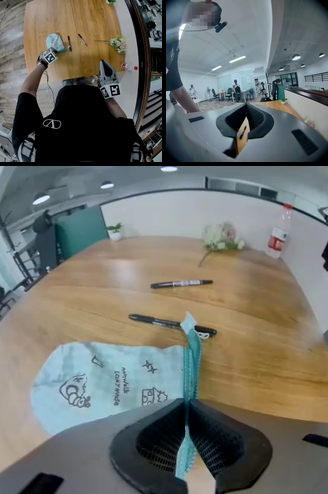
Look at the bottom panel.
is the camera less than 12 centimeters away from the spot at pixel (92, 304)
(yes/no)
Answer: No
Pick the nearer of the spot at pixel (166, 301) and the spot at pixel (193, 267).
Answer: The spot at pixel (166, 301)
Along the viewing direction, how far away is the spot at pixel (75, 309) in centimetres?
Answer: 28.7 centimeters
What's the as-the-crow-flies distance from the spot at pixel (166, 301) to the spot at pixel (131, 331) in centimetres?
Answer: 9.3 centimeters
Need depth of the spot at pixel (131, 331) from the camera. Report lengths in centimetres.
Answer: 22.2 centimeters
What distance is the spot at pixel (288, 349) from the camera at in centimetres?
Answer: 15.7 centimeters
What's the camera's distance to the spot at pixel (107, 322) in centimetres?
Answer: 24.4 centimeters
